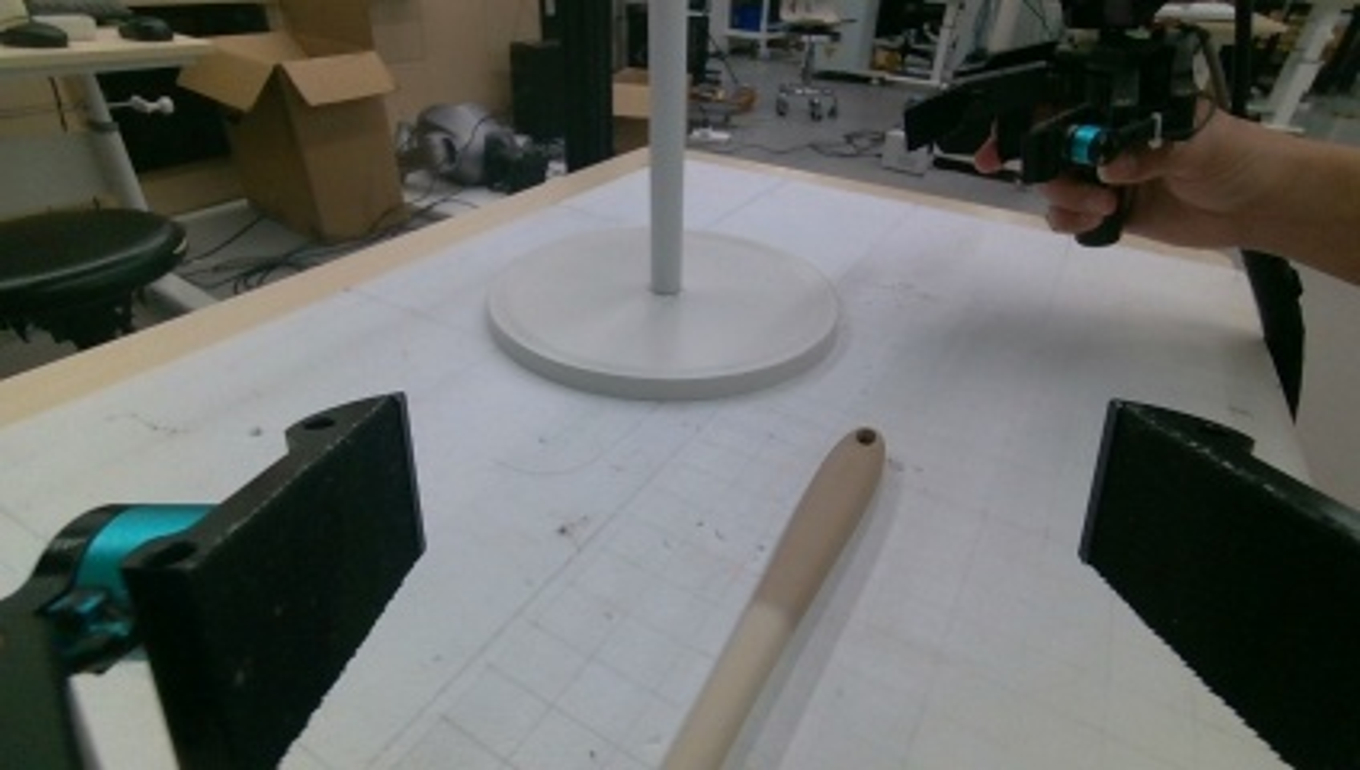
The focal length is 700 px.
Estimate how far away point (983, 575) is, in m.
0.255
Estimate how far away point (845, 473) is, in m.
0.277
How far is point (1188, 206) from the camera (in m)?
0.377
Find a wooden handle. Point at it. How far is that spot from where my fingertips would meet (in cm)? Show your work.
Where the fingertips would meet: at (739, 431), depth ≈ 11.4 cm
Wooden handle: at (838, 495), depth ≈ 26.6 cm
Ahead = object depth − fingertip depth = 26.6 − 11.4 = 15.2 cm
Right of the fingertips ≈ 5.1 cm
Down from the fingertips ≈ 3.5 cm
Total distance = √(ahead² + right² + down²) = √(15.2² + 5.1² + 3.5²) = 16.4 cm
